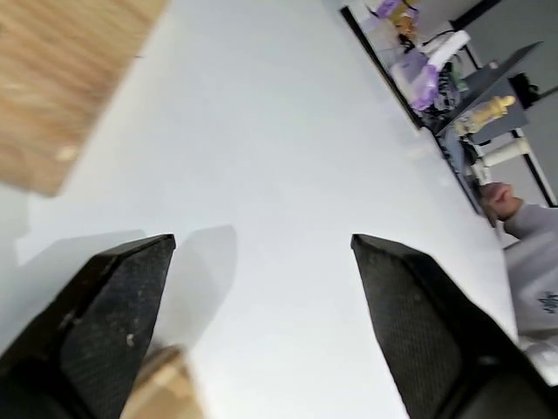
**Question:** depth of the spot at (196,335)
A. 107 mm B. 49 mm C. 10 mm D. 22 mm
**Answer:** A.

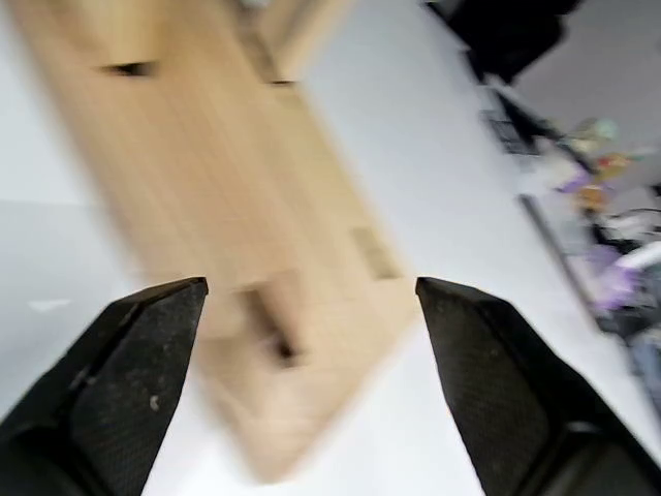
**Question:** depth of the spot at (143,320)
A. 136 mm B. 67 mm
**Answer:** B.

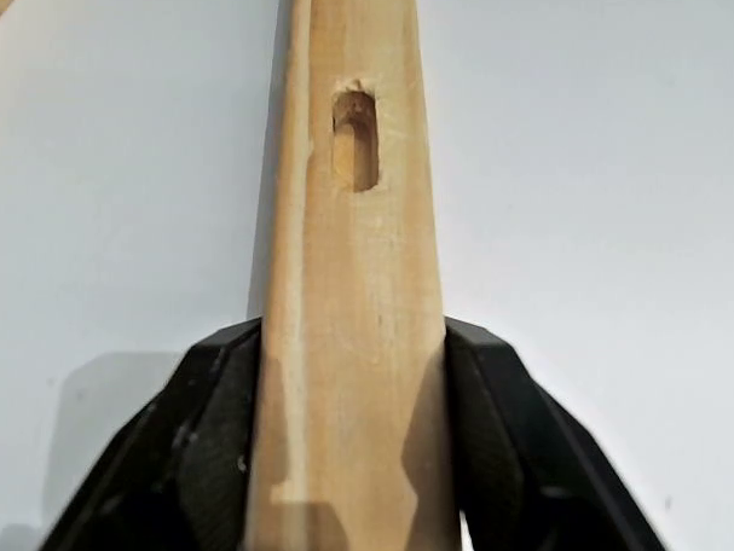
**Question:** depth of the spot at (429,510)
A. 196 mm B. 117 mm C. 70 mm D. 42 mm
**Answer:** C.

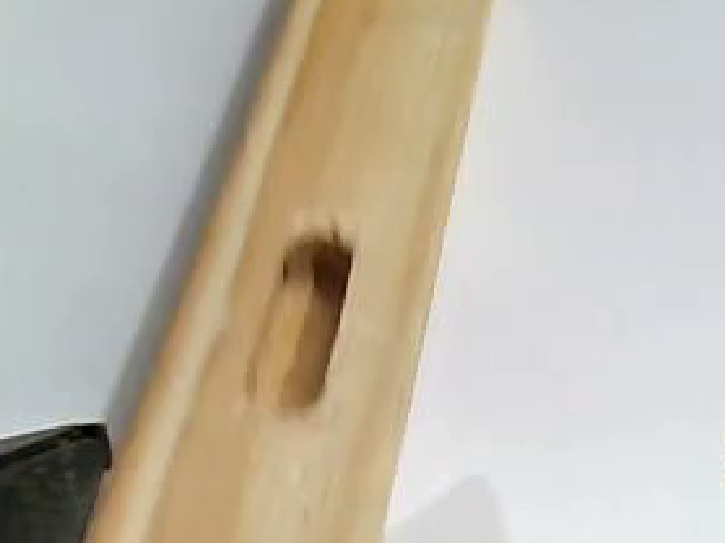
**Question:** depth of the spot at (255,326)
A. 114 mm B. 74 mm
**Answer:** A.

